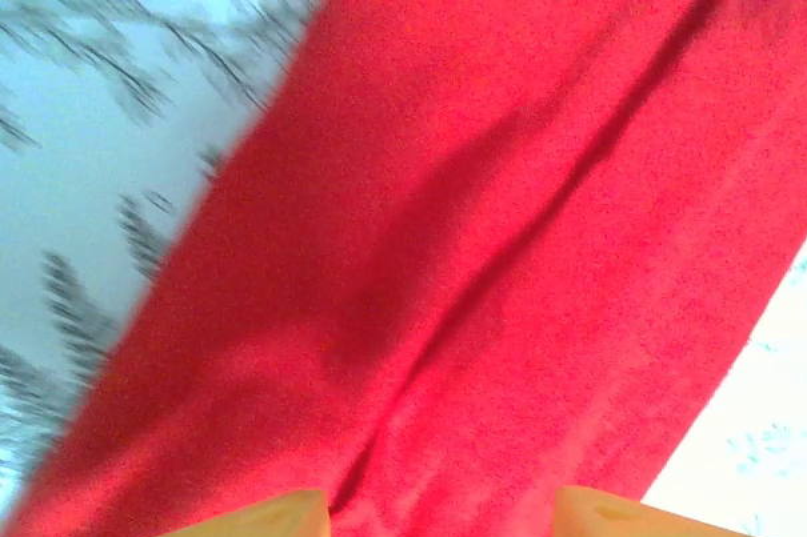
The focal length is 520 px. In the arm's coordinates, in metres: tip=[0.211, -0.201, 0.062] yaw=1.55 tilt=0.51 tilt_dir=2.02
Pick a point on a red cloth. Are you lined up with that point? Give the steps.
Red cloth: pixel (504, 227)
Spot straight below the gripper: (356, 415)
Gap right in the image ≈ 0.045 m
Gap up in the image ≈ 0.047 m
Image right, in the arm's axes = (cos(yaw), sin(yaw)) = (cos(1.55), sin(1.55)) = (0.021, 1.000)
Image up, in the arm's axes = (-sin(yaw), cos(yaw)) = (-1.000, 0.021)
Move = gap right · image right + gap up · image up = 0.045 · (0.021, 1.000) + 0.047 · (-1.000, 0.021) = (-0.046, 0.046) m
Goal = tip + move = (0.211, -0.201) + (-0.046, 0.046) = (0.165, -0.155) m
Length of the move = √((-0.046)² + 0.046²) = 0.065 m
Lined up (within 0.02 m)? 0.065 ≥ 0.02, so no
